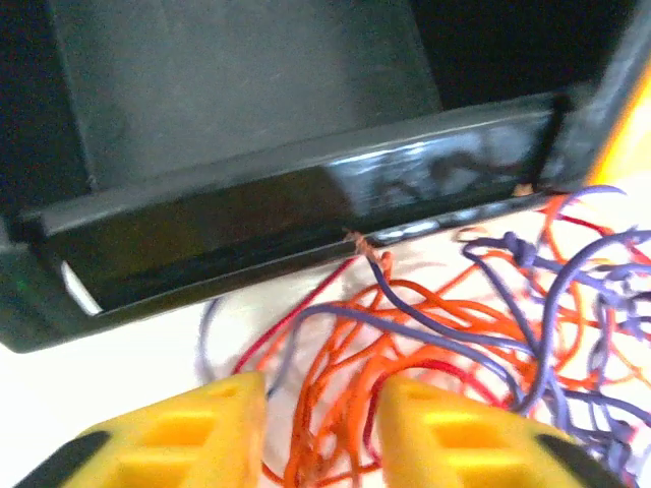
Less than 0.07 m between the lens and the worktop seen at (103, 381)? -> No
How far does the surface at (409, 402) lie from the point of view of this shot? -> 0.076 m
Depth of the surface at (568, 331) from the viewer? -> 0.114 m
At what distance from the camera does the surface at (170, 43) appear? -> 0.107 m
Between the worktop seen at (103, 381) and the surface at (454, 253), how far is it? -> 0.098 m
